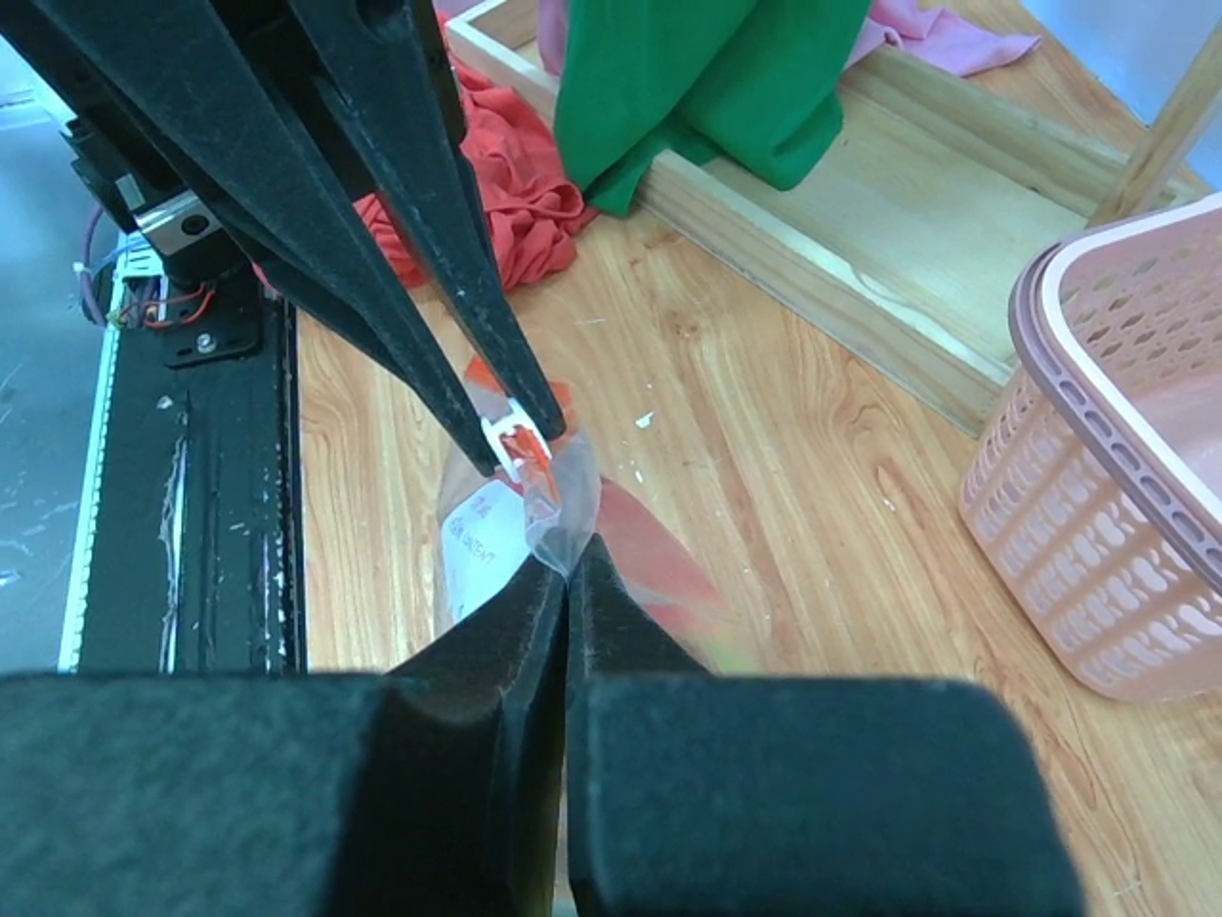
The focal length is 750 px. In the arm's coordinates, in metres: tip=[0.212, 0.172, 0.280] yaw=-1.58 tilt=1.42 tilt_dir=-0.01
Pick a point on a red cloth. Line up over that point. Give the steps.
Red cloth: pixel (537, 211)
Spot straight below the gripper: (573, 551)
Error right in the image ≈ -0.047 m
Error up in the image ≈ 0.368 m
Image right, in the arm's axes = (cos(yaw), sin(yaw)) = (cos(-1.58), sin(-1.58)) = (-0.009, -1.000)
Image up, in the arm's axes = (-sin(yaw), cos(yaw)) = (1.000, -0.009)
Move = error right · image right + error up · image up = -0.047 · (-0.009, -1.000) + 0.368 · (1.000, -0.009) = (0.368, 0.044) m
Goal = tip + move = (0.212, 0.172) + (0.368, 0.044) = (0.580, 0.216) m
Distance to move = √(0.368² + 0.044²) = 0.371 m
Already lined up (within 0.02 m)? 0.371 ≥ 0.02, so no
